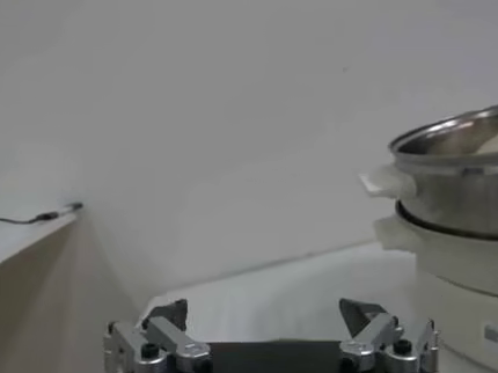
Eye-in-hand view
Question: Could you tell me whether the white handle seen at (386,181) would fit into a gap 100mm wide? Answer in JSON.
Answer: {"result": true}

